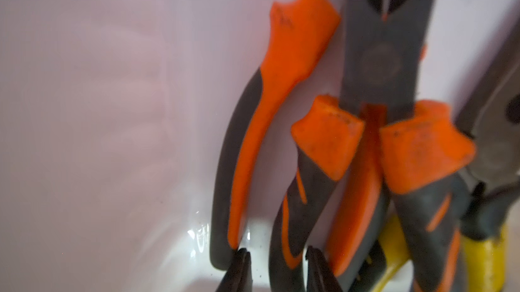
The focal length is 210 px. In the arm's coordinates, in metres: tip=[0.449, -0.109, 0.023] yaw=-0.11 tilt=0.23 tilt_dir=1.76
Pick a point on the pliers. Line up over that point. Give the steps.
Pliers: pixel (501, 118)
Where the gripper would land: (285, 255)
Gap right in the image ≈ 0.072 m
Gap up in the image ≈ 0.059 m
Image right, in the arm's axes = (cos(yaw), sin(yaw)) = (cos(-0.11), sin(-0.11)) = (0.994, -0.110)
Image up, in the arm's axes = (-sin(yaw), cos(yaw)) = (0.110, 0.994)
Move = gap right · image right + gap up · image up = 0.072 · (0.994, -0.110) + 0.059 · (0.110, 0.994) = (0.078, 0.051) m
Target = tip + move = (0.449, -0.109) + (0.078, 0.051) = (0.527, -0.058) m
Distance to move = √(0.078² + 0.051²) = 0.093 m
Lined up before the move (within 0.02 m)? 0.093 ≥ 0.02, so no
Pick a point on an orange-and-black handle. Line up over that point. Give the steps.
Orange-and-black handle: pixel (306, 21)
Where the gripper would land: (285, 255)
Gap right in the image ≈ 0.007 m
Gap up in the image ≈ 0.087 m
Image right, in the arm's axes = (cos(yaw), sin(yaw)) = (cos(-0.11), sin(-0.11)) = (0.994, -0.110)
Image up, in the arm's axes = (-sin(yaw), cos(yaw)) = (0.110, 0.994)
Move = gap right · image right + gap up · image up = 0.007 · (0.994, -0.110) + 0.087 · (0.110, 0.994) = (0.017, 0.086) m
Target = tip + move = (0.449, -0.109) + (0.017, 0.086) = (0.466, -0.023) m
Distance to move = √(0.017² + 0.086²) = 0.088 m
Lined up before the move (within 0.02 m)? 0.088 ≥ 0.02, so no
